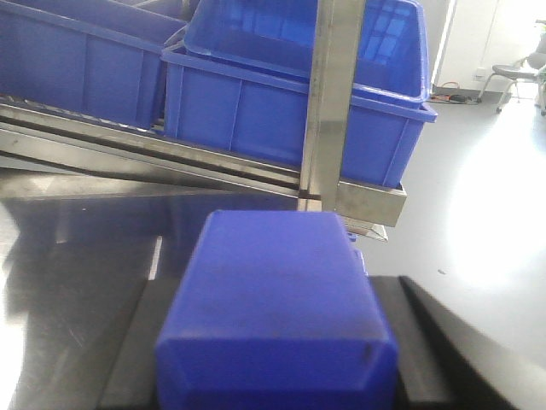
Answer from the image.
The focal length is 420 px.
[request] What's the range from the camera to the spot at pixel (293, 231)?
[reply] Around 0.11 m.
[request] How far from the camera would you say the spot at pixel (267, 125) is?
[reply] Around 0.75 m.
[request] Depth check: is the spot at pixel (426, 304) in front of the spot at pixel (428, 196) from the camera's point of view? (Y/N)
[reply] Y.
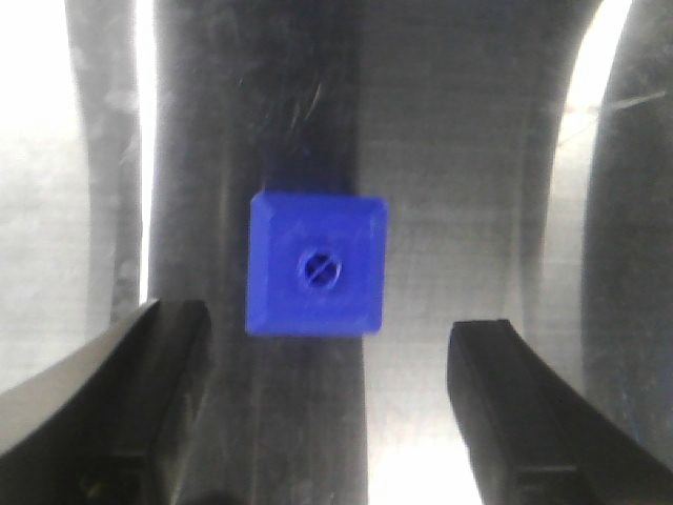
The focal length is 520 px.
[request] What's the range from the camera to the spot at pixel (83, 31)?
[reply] Around 0.22 m.
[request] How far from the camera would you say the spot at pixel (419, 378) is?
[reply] Around 0.23 m.
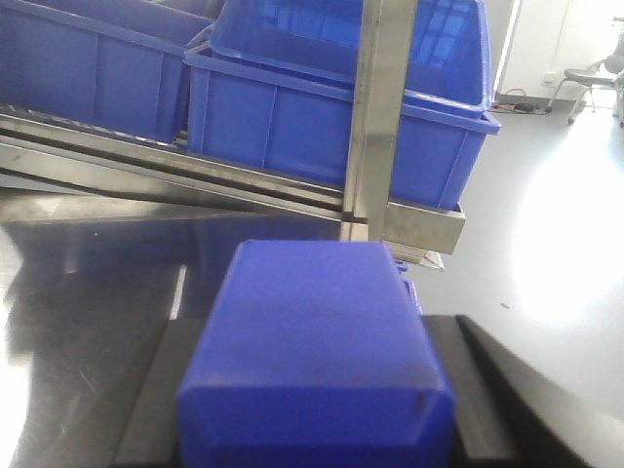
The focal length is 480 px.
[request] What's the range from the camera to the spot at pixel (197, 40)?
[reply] Around 0.81 m.
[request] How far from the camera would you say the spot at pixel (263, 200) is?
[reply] Around 0.74 m.
